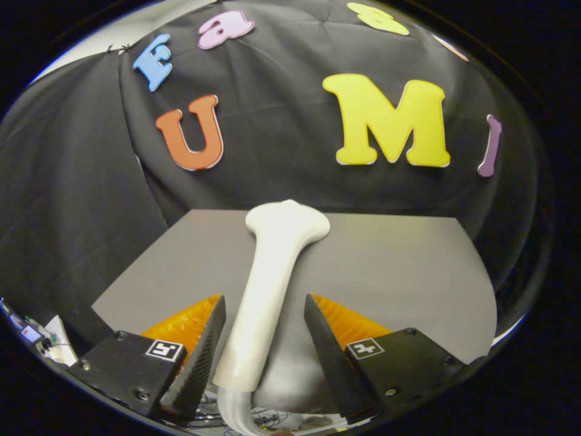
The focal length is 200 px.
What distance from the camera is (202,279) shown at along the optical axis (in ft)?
0.684

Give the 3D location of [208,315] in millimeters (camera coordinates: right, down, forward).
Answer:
(-50, 71, 101)

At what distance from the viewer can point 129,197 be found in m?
0.564

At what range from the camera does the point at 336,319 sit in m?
0.102

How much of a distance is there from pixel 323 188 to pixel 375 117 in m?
0.288

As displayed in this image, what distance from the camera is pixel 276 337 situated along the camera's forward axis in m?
0.139

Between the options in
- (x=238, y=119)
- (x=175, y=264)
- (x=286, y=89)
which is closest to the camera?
(x=175, y=264)

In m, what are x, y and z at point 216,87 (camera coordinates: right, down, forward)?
(-0.198, -0.443, 0.413)

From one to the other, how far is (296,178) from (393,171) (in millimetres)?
295

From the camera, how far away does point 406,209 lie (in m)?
0.566

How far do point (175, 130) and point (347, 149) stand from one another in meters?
0.555

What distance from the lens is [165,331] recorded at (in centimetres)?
7.1

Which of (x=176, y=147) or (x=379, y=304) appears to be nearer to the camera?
(x=379, y=304)

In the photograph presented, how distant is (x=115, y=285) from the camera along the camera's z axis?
0.179 m

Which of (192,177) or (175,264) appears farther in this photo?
(192,177)

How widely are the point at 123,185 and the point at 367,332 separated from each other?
0.839 m

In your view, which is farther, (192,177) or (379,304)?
(192,177)

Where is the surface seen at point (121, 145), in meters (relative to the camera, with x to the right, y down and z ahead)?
(-0.637, -0.336, 0.480)

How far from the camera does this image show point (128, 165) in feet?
1.744

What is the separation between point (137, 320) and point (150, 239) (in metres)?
0.684

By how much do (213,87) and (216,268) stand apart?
22.25 inches

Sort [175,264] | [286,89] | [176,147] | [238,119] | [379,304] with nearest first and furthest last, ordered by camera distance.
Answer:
1. [379,304]
2. [175,264]
3. [286,89]
4. [238,119]
5. [176,147]

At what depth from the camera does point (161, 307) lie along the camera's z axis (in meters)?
0.160
